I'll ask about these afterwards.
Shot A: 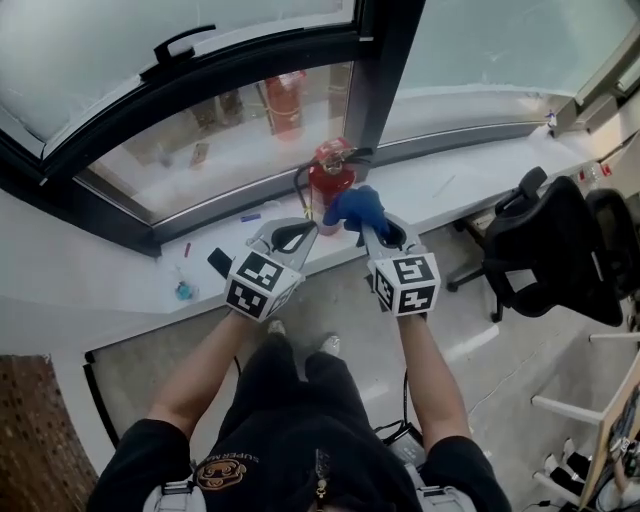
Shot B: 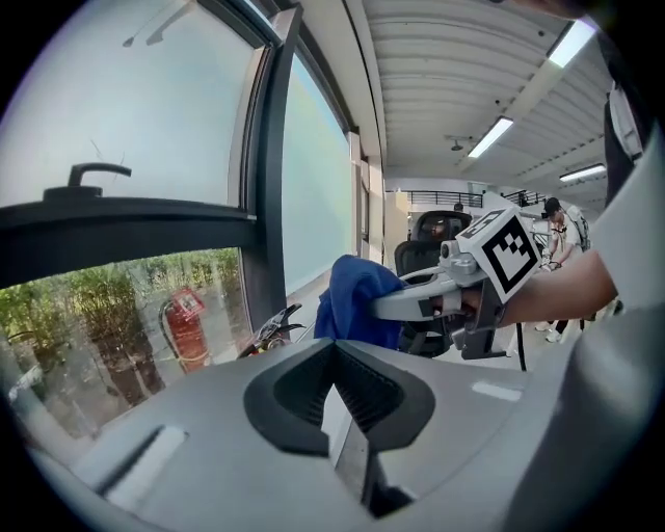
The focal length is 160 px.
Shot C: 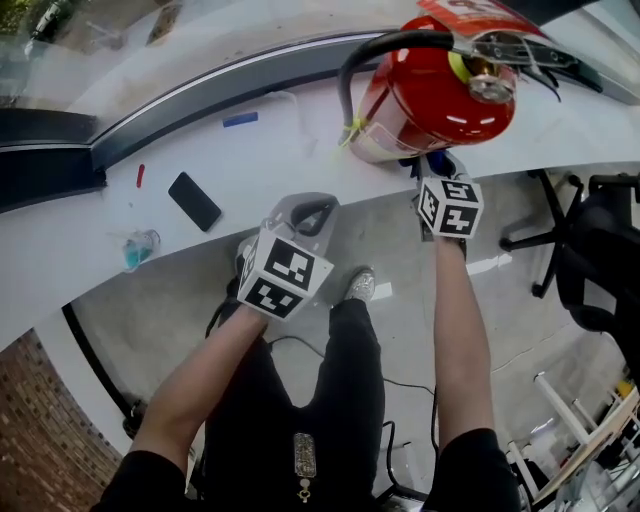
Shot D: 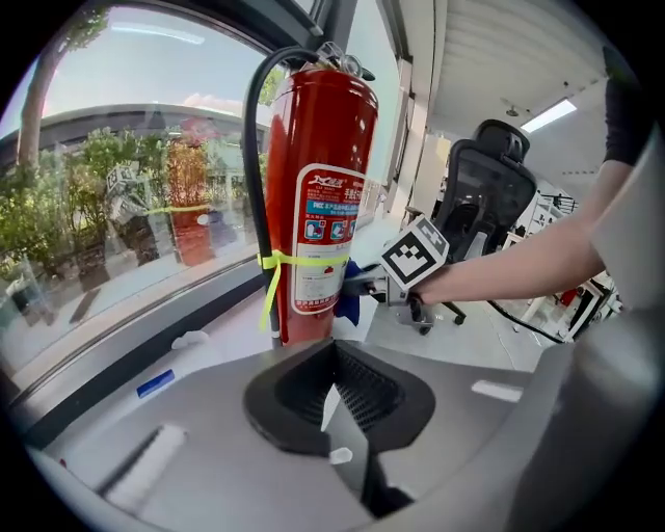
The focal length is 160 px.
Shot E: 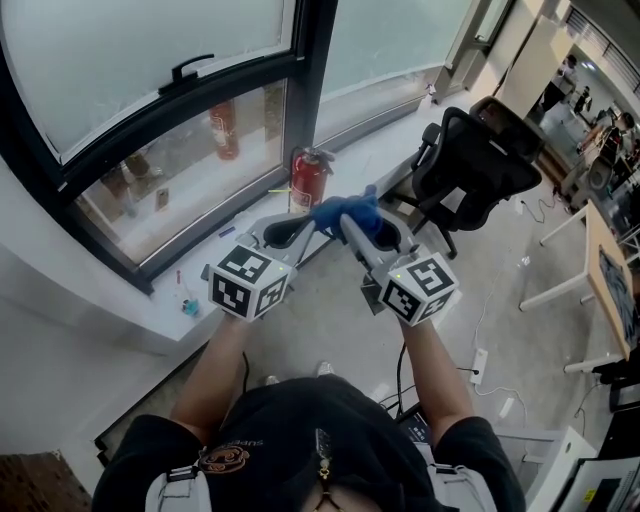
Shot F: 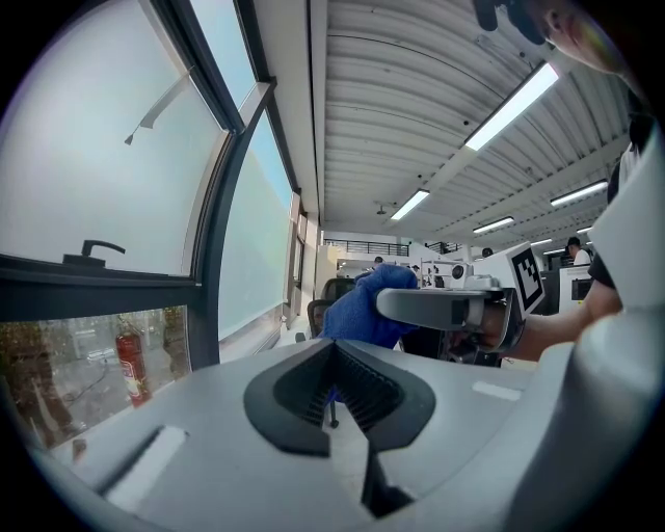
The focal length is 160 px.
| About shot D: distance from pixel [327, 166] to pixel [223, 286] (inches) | 13.0 |
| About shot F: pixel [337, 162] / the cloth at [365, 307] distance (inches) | 98.7 |
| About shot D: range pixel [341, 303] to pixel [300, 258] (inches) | 6.4 |
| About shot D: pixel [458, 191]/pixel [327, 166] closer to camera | pixel [327, 166] |
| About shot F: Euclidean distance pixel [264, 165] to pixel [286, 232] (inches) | 39.8 |
